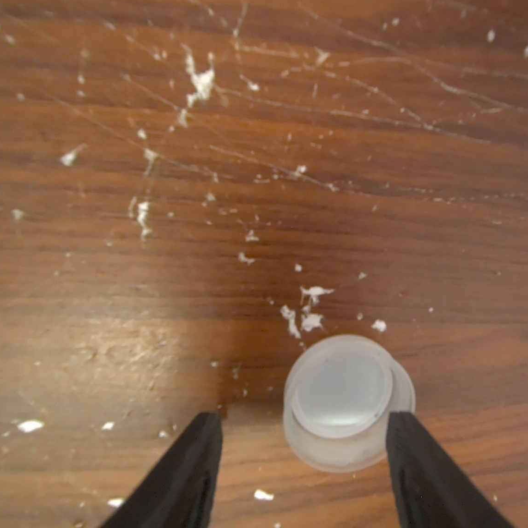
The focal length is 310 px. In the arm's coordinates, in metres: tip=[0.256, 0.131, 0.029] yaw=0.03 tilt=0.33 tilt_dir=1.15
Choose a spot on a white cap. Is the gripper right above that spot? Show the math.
White cap: at (348, 382)
Where the gripper would land: (288, 404)
Offset right in the image ~ 0.020 m
Offset up in the image ~ 0.007 m
Image right, in the arm's axes = (cos(yaw), sin(yaw)) = (cos(0.03), sin(0.03)) = (1.000, 0.030)
Image up, in the arm's axes = (-sin(yaw), cos(yaw)) = (-0.030, 1.000)
Move = offset right * image right + offset up * image up = 0.020 * (1.000, 0.030) + 0.007 * (-0.030, 1.000) = (0.020, 0.008) m
New position = tip + move = (0.256, 0.131) + (0.020, 0.008) = (0.276, 0.139) m
Length of the move = sqrt(0.020**2 + 0.008**2) = 0.022 m
Lined up (within 0.02 m)? 0.022 >= 0.02, so no
